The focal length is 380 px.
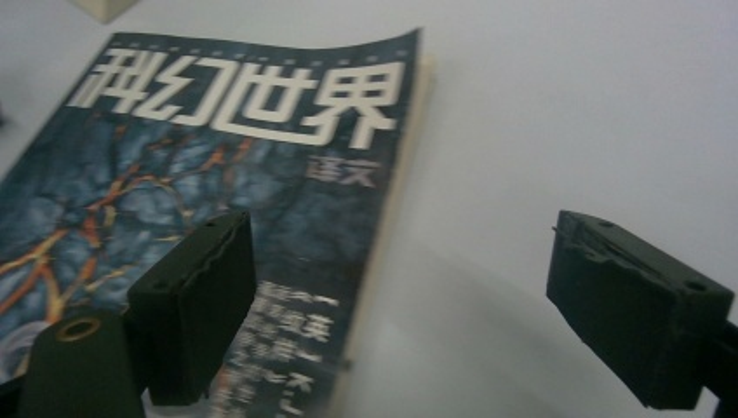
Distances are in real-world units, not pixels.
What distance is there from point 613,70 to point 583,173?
0.176 feet

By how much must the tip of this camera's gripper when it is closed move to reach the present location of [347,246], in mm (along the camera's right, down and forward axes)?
(-17, 8, 29)

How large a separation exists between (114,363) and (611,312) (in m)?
0.086

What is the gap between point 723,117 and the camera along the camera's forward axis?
0.464ft

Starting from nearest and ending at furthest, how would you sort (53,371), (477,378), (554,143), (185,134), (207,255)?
(53,371)
(207,255)
(477,378)
(554,143)
(185,134)

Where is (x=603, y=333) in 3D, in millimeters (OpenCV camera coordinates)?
(48, 26, 77)

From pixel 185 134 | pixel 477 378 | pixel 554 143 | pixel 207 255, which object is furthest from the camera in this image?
pixel 185 134

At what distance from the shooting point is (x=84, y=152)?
18.4 centimetres

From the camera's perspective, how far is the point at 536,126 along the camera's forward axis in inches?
5.98

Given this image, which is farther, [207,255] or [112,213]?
[112,213]

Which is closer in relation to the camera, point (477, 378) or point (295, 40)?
point (477, 378)

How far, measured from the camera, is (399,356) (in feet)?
0.403

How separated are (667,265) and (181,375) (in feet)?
0.288

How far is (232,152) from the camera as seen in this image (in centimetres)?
17.0

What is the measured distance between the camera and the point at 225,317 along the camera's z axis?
0.078 metres

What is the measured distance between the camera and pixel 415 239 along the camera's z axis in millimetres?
139

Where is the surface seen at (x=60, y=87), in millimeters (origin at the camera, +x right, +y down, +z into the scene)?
(-172, -67, 210)

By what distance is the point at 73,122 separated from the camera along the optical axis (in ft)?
0.641

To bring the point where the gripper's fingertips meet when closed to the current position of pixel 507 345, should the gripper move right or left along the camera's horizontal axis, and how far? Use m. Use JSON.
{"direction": "right", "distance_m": 0.035}

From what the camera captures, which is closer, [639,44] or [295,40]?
[639,44]

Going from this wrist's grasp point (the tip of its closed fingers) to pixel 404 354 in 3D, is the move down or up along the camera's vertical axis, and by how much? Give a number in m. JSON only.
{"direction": "down", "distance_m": 0.041}

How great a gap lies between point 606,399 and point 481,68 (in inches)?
5.27

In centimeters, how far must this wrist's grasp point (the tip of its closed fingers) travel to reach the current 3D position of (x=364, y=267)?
3.1

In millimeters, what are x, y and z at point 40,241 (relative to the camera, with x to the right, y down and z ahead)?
(-143, 14, 164)

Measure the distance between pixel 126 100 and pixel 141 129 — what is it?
26 mm

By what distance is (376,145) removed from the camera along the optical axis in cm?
15.9

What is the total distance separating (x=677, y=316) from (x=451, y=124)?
0.369ft
